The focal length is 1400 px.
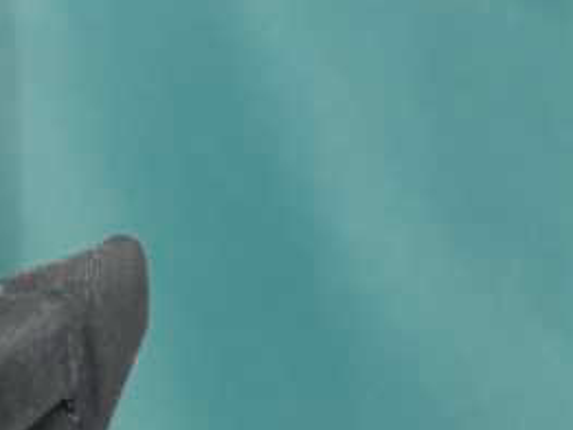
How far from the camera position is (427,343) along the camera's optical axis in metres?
0.386

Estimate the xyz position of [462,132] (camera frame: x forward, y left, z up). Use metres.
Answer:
(0.393, -0.050, 0.023)

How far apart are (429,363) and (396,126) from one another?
0.222 feet

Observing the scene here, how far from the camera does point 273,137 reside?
1.301ft

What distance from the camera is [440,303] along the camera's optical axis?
0.387 meters

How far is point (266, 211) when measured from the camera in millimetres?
394

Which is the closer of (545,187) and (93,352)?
(93,352)

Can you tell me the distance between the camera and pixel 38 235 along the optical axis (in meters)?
0.396

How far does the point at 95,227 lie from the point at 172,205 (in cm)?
2.2

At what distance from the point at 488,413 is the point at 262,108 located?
0.351ft

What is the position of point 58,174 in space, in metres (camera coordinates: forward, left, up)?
(0.398, 0.064, 0.011)

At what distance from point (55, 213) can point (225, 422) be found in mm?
76

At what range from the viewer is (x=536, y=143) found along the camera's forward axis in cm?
39.1

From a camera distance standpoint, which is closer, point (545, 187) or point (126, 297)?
point (126, 297)

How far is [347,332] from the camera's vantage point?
387mm

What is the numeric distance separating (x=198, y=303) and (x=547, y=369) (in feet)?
0.325

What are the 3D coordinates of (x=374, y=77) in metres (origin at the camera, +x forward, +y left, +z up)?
(0.397, -0.025, 0.039)

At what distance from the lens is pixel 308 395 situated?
0.386m

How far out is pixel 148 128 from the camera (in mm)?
399

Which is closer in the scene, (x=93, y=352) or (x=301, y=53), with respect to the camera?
(x=93, y=352)
